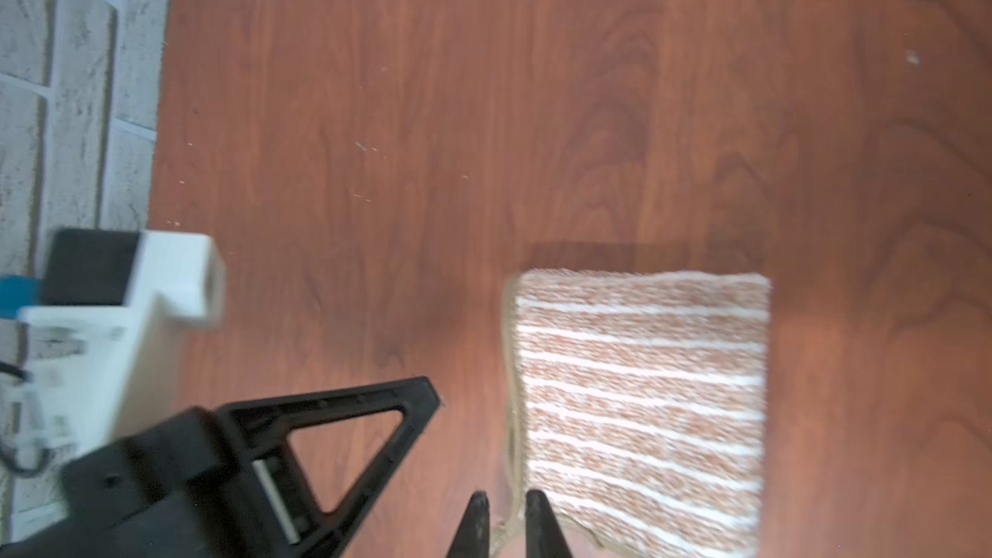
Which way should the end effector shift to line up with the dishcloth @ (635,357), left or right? right
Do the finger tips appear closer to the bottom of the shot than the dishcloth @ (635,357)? yes
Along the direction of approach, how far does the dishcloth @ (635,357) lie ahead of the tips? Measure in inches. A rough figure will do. 4
